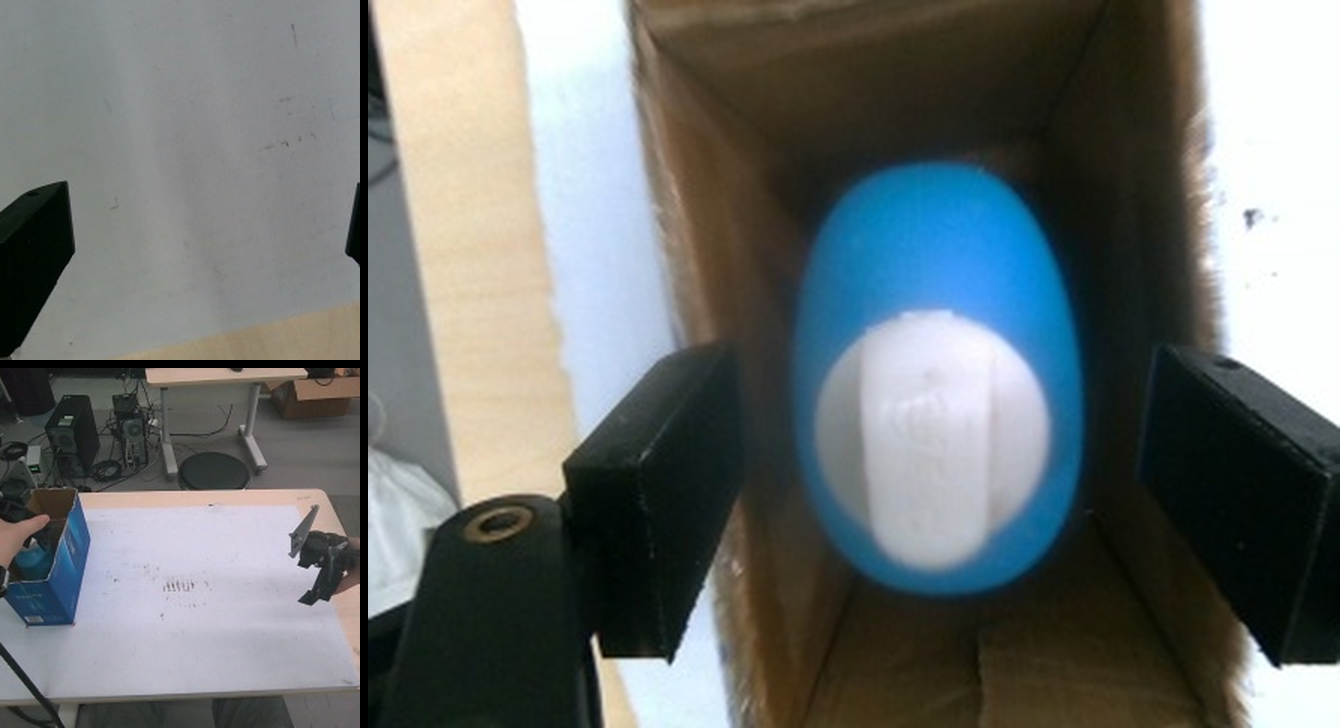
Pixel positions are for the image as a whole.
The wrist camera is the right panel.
ok so the point at (648, 61) and the point at (415, 380), which one is further away from the camera in this shot
Tell me briefly.
The point at (415, 380) is further away.
Looking at this photo, what's the depth of the point at (1331, 270)? Tell me briefly.
Maybe 25.1 centimetres.
From the camera, how far is the point at (682, 186)? Tell me briefly.
Around 12.4 centimetres.
The point at (682, 186) from the point at (415, 380), distance? Tell me briefly.
My estimate is 99.6 centimetres.
